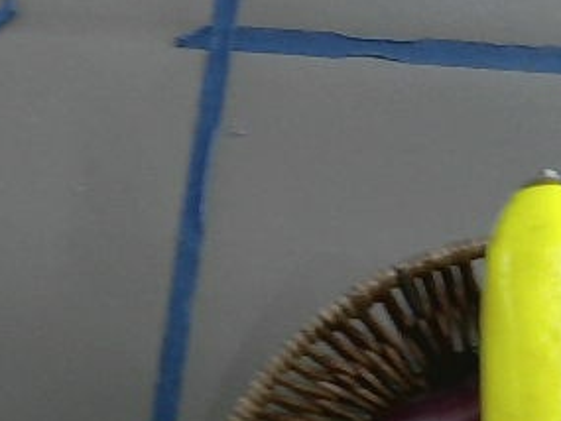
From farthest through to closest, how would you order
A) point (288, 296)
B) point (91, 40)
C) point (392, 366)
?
point (91, 40) → point (288, 296) → point (392, 366)

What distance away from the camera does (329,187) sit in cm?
34.1

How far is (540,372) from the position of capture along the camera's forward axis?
230mm

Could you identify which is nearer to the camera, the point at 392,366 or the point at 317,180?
the point at 392,366

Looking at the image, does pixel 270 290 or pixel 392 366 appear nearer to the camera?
pixel 392 366

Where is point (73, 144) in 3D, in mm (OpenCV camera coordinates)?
(-81, -26, 354)

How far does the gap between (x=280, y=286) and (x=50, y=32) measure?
0.452 ft

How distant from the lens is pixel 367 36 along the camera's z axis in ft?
1.14

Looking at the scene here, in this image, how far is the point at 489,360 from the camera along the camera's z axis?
0.801 feet

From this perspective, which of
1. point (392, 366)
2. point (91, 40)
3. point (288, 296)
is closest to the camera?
point (392, 366)

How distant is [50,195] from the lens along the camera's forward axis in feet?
1.16

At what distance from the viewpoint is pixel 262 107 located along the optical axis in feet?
1.14

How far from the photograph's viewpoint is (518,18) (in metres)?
0.34

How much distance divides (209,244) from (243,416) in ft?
0.25

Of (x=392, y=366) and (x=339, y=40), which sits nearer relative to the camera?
(x=392, y=366)

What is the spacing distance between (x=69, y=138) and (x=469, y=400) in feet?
0.60

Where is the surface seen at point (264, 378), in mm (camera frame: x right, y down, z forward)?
(-5, 53, 288)

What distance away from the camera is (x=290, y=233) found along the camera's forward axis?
0.34 meters

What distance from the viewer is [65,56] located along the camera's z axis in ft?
1.18

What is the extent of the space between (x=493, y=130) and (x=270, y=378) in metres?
0.13

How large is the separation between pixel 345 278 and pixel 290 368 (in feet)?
0.18

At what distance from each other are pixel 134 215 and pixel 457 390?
0.459ft

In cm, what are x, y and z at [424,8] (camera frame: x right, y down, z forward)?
(5.4, -7.7, 34.6)
